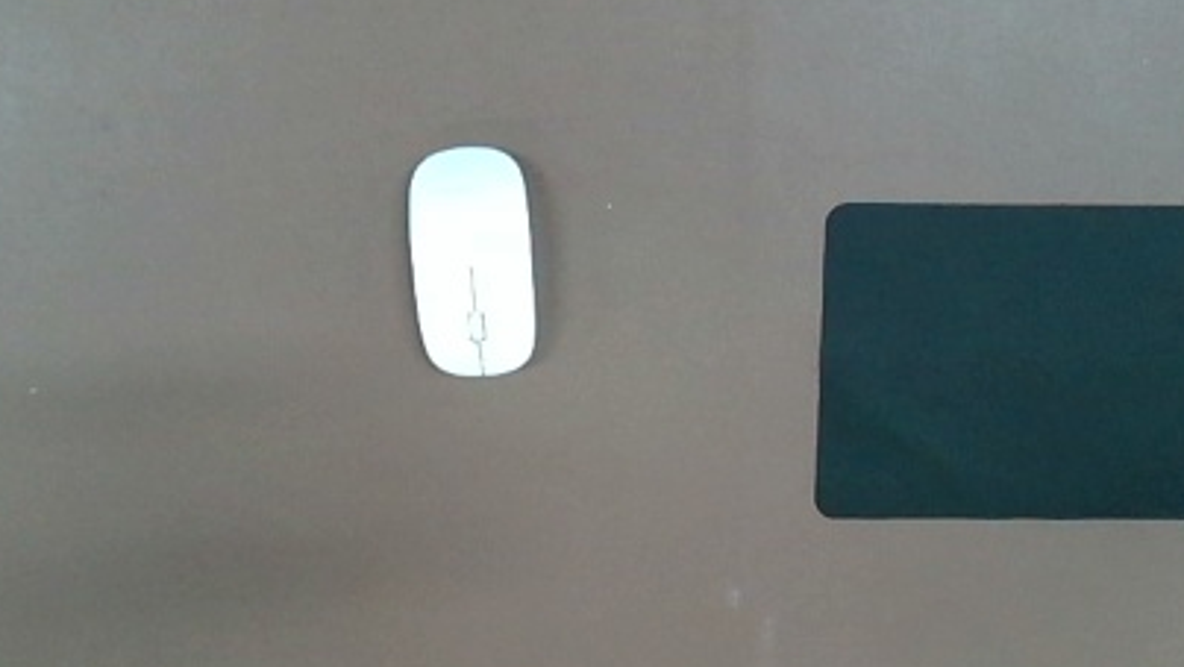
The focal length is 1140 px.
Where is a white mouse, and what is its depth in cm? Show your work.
Pixel: (471, 248)
Endpoints: (464, 147), (479, 373)
Apparent span = sqrt((479 - 464)^2 + (373 - 147)^2) = 226 px
Real span: about 11.1 cm
Distance = focal length * real span / apparent span = 1140 * 11.1 / 226 = 56.0 cm
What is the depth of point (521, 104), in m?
0.556
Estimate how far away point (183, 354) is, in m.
0.577
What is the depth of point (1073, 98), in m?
0.554
